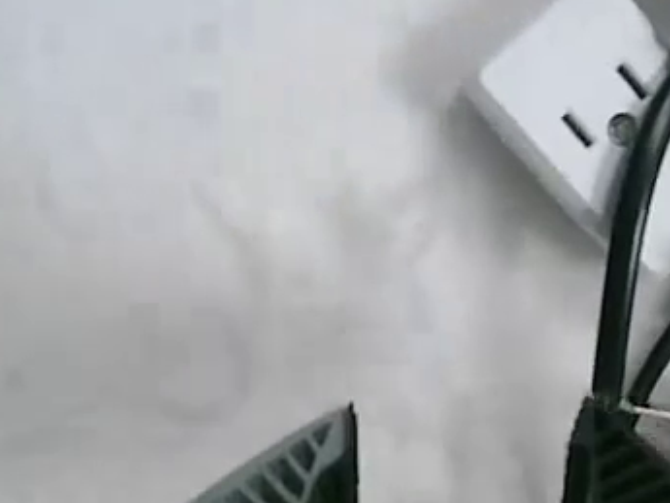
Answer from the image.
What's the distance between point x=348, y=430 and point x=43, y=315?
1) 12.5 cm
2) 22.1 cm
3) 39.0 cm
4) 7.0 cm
4
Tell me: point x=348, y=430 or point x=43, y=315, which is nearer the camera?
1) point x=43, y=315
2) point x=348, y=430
2
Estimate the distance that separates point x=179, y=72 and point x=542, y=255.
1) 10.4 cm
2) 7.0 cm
2
